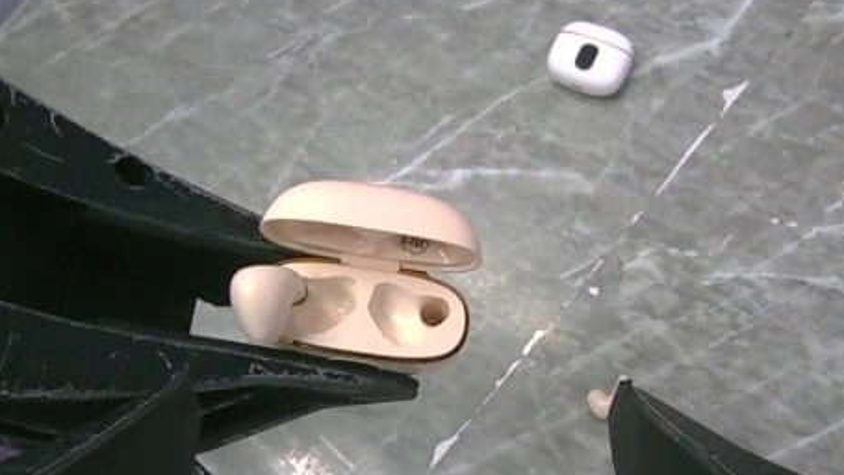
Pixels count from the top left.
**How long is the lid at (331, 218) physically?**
~4.9 centimetres.

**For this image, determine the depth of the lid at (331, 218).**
~16.7 centimetres.

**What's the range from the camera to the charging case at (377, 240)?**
~17.8 centimetres.

